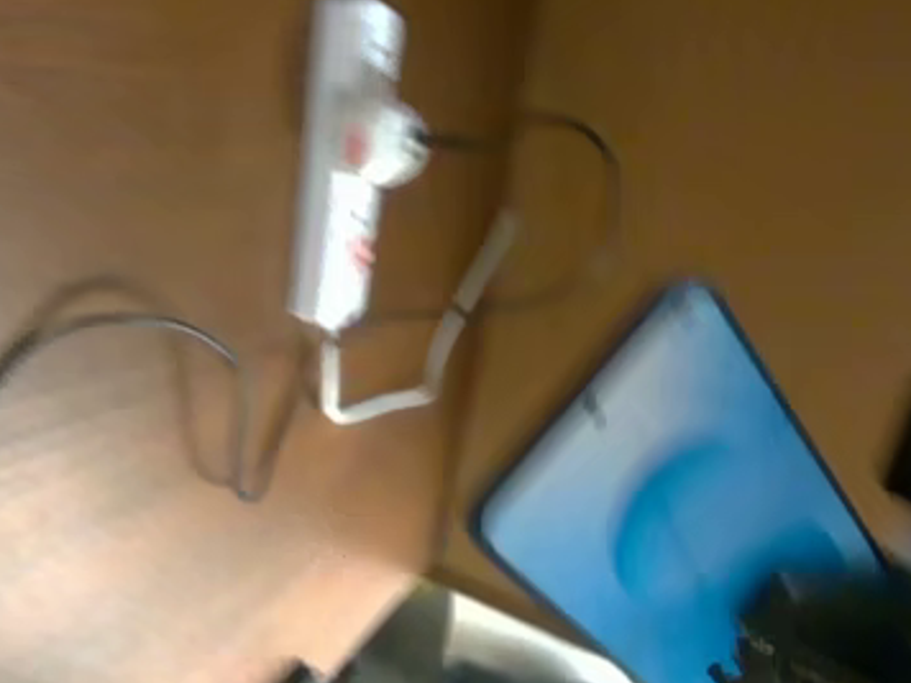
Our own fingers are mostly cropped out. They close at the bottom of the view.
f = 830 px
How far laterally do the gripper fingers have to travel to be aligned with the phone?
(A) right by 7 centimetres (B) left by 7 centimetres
(A) right by 7 centimetres
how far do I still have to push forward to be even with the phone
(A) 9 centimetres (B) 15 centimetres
(A) 9 centimetres
